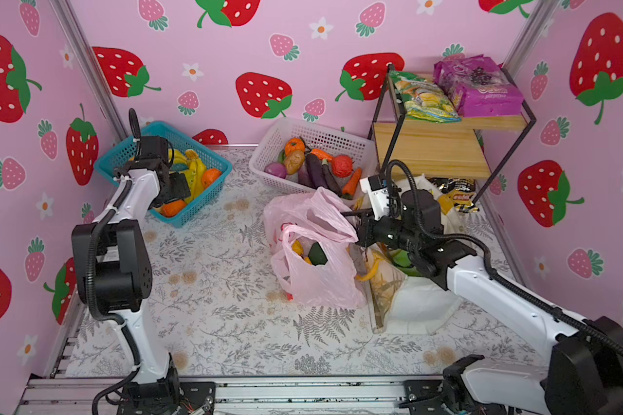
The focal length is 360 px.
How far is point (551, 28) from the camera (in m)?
0.909
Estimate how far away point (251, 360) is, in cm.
80.9
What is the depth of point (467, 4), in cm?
91.2
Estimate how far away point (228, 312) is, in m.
0.874
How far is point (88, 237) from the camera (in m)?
0.517
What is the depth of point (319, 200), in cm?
74.7
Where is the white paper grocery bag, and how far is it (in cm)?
(421, 306), 76.2 cm
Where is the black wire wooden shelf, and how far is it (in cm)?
(402, 145), 86.4 cm
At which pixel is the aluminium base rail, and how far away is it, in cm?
(56, 414), 74.7 cm
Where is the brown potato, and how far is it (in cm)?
(294, 159), 111.6 cm
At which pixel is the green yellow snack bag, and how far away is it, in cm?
(422, 102), 79.8 cm
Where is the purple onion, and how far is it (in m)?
(277, 169), 1.107 m
